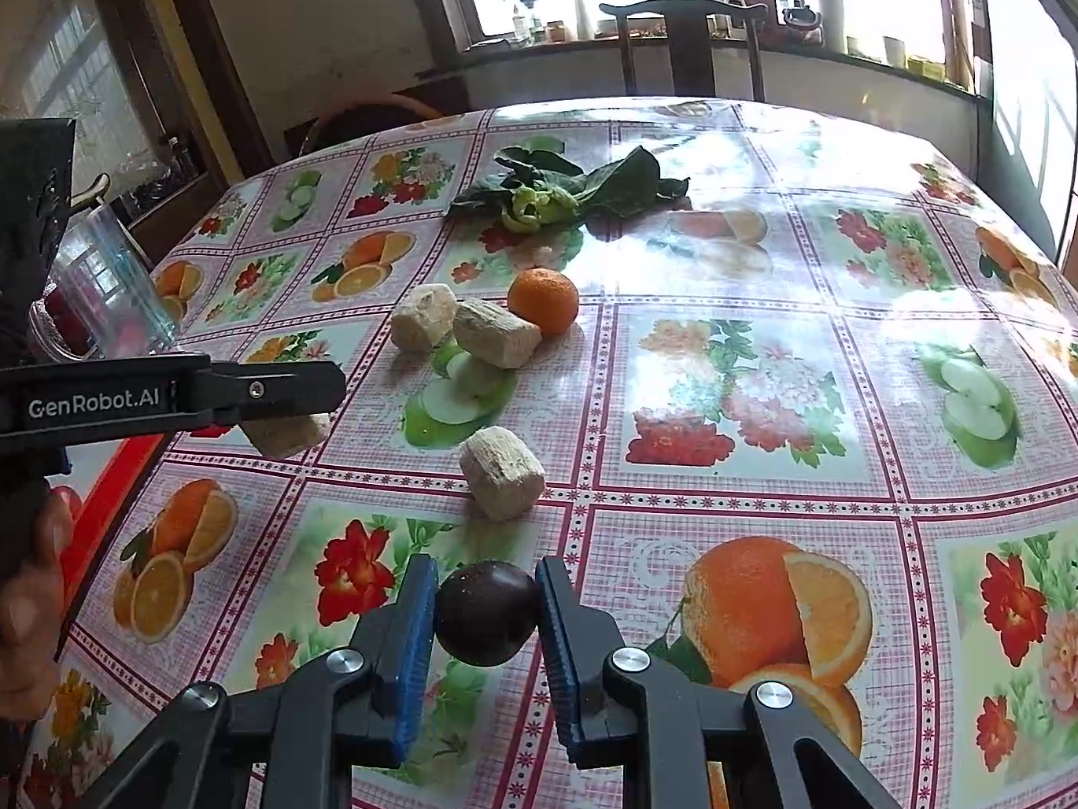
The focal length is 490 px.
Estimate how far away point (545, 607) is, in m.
0.102
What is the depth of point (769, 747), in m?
0.053
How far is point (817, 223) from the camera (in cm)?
23.2
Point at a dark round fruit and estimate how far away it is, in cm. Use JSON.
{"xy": [485, 603], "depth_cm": 10.8}
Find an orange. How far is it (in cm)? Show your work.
Position in the image: (541, 294)
Edge pixels: (516, 278), (574, 319)
Size in pixels = sqrt((574 - 516)^2 + (319 - 278)^2) = 71 px
Physical size: about 3.4 cm
Depth = focal length * physical size / size in pixels = 490 * 3.4 / 71 = 23.5 cm
